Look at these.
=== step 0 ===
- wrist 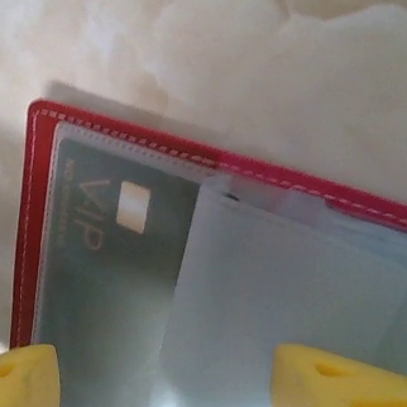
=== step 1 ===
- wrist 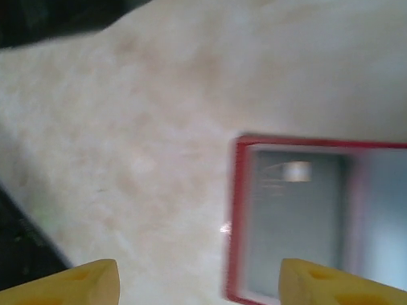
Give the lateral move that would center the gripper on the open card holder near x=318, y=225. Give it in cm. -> right 6.7
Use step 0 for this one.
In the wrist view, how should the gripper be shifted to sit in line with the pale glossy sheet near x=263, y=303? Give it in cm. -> right 1.9 and up 1.0
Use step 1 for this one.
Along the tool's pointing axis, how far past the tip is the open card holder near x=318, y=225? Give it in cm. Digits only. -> 7.2
